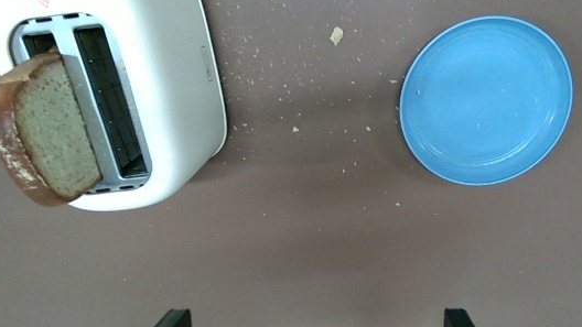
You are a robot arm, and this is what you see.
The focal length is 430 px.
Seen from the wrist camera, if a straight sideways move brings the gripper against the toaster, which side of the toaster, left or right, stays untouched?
left
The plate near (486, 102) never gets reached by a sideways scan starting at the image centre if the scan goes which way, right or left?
left
